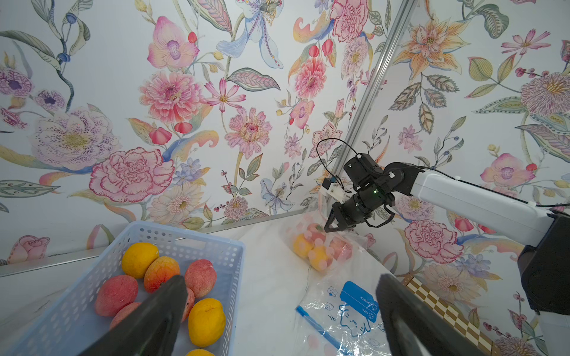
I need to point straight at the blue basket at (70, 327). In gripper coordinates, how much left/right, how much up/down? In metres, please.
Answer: The gripper should go 0.321 m left and 0.243 m down.
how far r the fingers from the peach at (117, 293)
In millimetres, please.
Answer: That's about 385 mm.
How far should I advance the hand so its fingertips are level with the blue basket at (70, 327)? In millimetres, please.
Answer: The blue basket at (70, 327) is 109 mm ahead.
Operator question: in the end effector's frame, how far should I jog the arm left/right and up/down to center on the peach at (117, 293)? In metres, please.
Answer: Aligning the claw with the peach at (117, 293) in gripper coordinates takes 0.273 m left and 0.228 m down.
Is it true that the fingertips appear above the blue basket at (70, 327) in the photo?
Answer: Yes.
